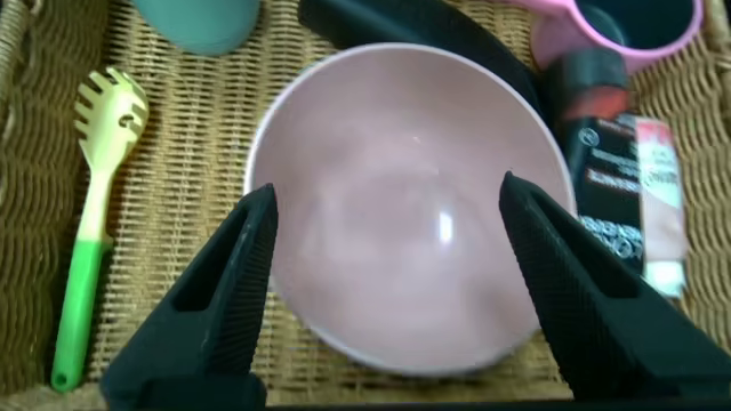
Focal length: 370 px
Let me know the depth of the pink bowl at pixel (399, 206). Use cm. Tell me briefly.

The camera sees the pink bowl at pixel (399, 206) at a depth of 24 centimeters.

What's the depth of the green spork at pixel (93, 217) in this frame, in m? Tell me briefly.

The green spork at pixel (93, 217) appears at a camera distance of 0.20 meters.

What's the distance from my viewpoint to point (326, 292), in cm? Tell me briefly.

Point (326, 292) sits 19 centimeters from the camera.

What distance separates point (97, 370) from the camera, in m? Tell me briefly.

In camera coordinates, point (97, 370) has a depth of 0.20 meters.

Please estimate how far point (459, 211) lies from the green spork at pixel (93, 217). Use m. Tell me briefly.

From point (459, 211) to the green spork at pixel (93, 217) it is 0.21 meters.

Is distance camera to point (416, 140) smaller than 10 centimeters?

No

